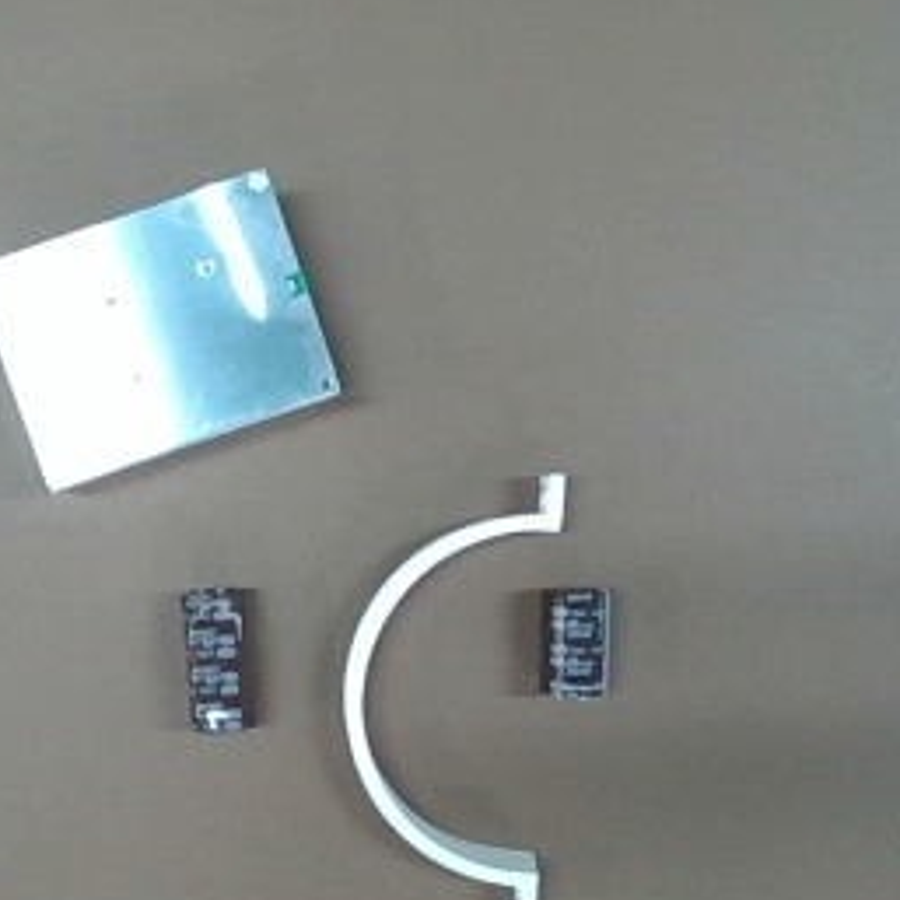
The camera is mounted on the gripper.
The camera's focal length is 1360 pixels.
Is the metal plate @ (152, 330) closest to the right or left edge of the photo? left
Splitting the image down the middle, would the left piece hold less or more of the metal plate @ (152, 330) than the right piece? more
